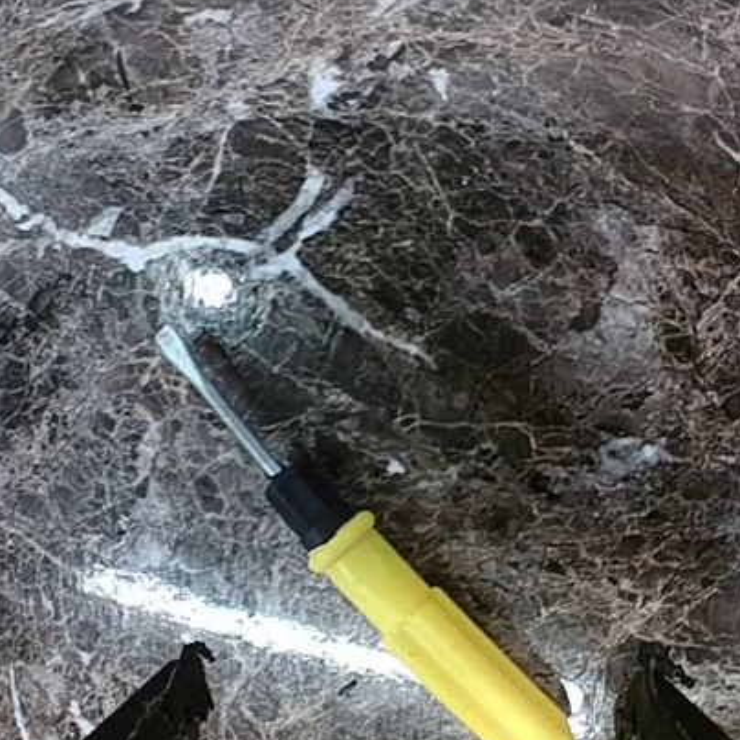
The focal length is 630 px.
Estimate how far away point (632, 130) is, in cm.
13.6
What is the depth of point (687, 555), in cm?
13.7
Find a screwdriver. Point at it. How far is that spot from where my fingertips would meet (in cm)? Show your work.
Where the fingertips would meet: at (409, 700), depth: about 9.4 cm
Screwdriver: at (422, 627), depth: about 13.3 cm
Ahead = object depth - fingertip depth = 13.3 - 9.4 = 3.9 cm
Right of the fingertips: about 0.3 cm
Down from the fingertips: about 0.3 cm
Distance = sqrt(ahead^2 + right^2 + down^2) = sqrt(3.9^2 + 0.3^2 + 0.3^2) = 3.9 cm
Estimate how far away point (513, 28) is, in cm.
14.0
